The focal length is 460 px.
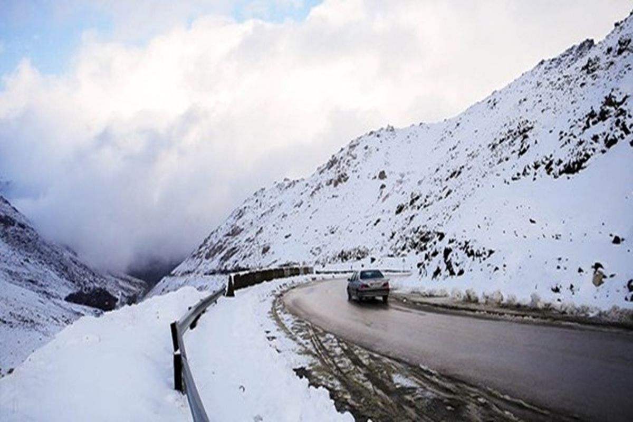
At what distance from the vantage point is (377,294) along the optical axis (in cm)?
2097

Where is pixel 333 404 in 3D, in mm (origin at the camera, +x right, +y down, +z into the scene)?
(225, 2623, 6277)

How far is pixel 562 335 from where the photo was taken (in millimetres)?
9945

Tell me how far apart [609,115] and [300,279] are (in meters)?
28.0

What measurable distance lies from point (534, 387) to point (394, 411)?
2.14 m

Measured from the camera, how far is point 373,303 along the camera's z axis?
789 inches

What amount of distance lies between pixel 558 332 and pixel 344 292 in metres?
17.2

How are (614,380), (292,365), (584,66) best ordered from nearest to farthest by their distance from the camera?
(614,380) → (292,365) → (584,66)

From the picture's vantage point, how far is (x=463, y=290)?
19391mm

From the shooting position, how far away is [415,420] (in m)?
5.62

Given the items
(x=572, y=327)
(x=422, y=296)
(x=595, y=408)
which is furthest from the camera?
(x=422, y=296)

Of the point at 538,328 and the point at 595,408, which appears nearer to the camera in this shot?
the point at 595,408

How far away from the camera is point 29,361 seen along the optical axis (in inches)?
302

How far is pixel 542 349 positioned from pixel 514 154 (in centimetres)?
4542

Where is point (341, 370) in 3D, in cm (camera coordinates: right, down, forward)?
(44, 286, 832)

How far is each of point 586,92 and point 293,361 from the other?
40.3 metres

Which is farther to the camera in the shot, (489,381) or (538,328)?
(538,328)

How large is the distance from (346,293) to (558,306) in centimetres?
1369

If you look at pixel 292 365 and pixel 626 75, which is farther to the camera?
pixel 626 75

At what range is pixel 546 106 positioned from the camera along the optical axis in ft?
221

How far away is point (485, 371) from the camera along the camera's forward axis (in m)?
7.56

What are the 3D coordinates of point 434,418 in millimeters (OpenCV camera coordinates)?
(1436, 2527, 5633)

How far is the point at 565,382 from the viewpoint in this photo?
6621mm
